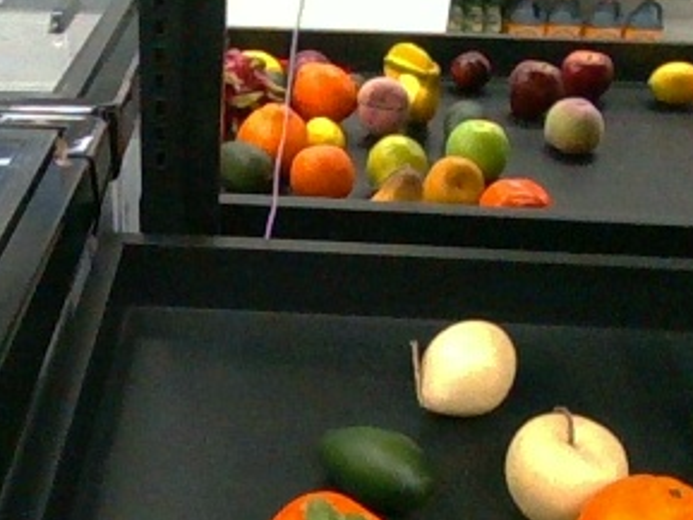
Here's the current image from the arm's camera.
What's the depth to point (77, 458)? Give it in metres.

0.680m

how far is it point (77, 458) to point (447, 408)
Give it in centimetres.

30.4cm

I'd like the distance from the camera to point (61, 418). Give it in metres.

0.642m

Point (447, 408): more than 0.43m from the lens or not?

yep

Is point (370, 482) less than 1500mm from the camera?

yep

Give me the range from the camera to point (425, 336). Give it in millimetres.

923mm

